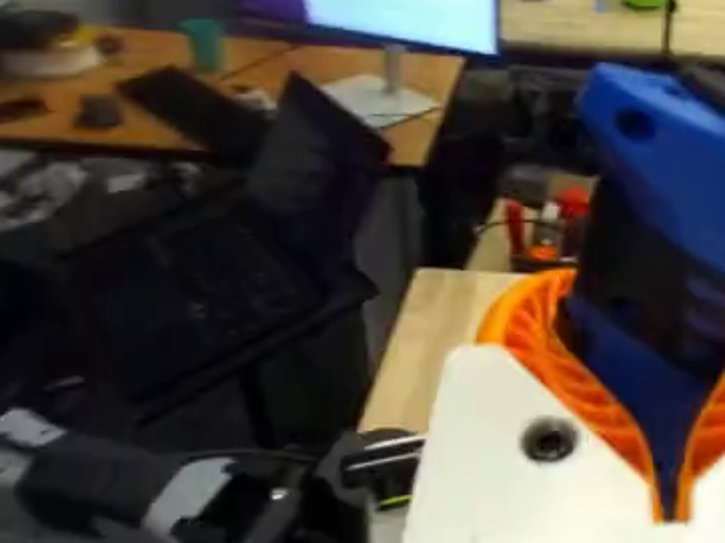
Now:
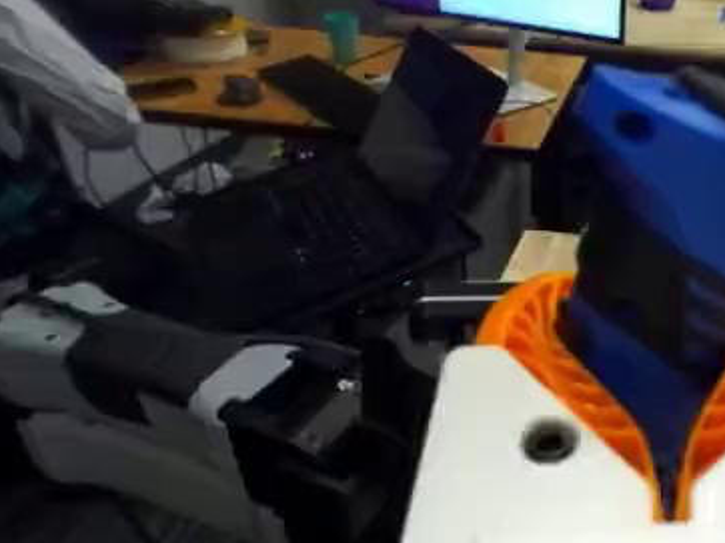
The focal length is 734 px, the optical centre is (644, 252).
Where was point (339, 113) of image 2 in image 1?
[213, 135]
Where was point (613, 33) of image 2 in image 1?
[491, 48]
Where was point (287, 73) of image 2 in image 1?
[147, 87]
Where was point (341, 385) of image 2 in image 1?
[274, 495]
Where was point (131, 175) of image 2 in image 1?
out of view
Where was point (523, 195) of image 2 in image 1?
[409, 198]
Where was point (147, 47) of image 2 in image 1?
out of view
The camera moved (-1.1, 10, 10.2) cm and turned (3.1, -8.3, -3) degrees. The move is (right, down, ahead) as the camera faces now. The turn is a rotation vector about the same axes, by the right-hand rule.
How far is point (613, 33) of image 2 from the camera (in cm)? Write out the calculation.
Same point in image 1: (491, 48)
Lens distortion: small
With the camera's turn undone = (491, 48) rotated by (-3.1, 8.3, 3) degrees = (610, 89)
Parallax in y = 89 - 33 = 56 px
Pixels from centre = 89 - 252 = -163 px
Depth = (focal length * move down - pixels from centre * move ahead) / parallax = (734 * 10 - (-163) * 10.2) / 56 = (7340 - (-1662.6)) / 56 = 9002.6 / 56 = 160.8 cm
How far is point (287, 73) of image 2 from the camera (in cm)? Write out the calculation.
Same point in image 1: (147, 87)
Lens distortion: small
With the camera's turn undone = (147, 87) rotated by (-3.1, 8.3, 3) degrees = (301, 119)
Parallax in y = 119 - 73 = 46 px
Pixels from centre = 119 - 252 = -133 px
Depth = (focal length * move down - pixels from centre * move ahead) / parallax = (734 * 10 - (-133) * 10.2) / 46 = (7340 - (-1356.6)) / 46 = 8696.6 / 46 = 189.1 cm
